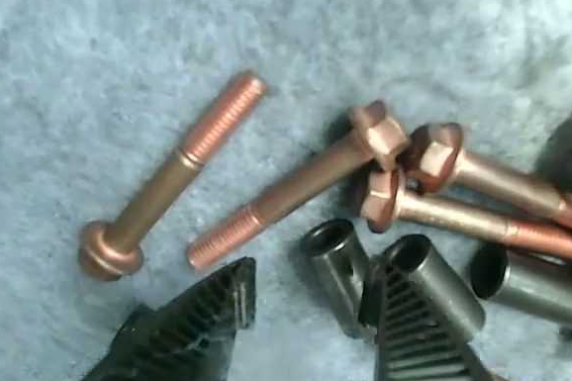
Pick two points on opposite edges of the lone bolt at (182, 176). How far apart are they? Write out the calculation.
Physical span ≈ 7.3 cm
Endpoints: (87, 272), (264, 95)
Span in the image = √((264 - 87)² + (272 - 95)²) = 250 px
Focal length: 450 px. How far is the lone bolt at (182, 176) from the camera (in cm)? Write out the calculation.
Distance = focal length × physical span / span in the image = 450 × 7.3 / 250 = 13.1 cm
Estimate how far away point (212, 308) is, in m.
0.10
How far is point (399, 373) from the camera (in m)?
0.08
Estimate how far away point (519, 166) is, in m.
0.13
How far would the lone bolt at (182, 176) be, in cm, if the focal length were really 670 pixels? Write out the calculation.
Distance = focal length × physical span / span in the image = 670 × 7.3 / 250 = 19.6 cm
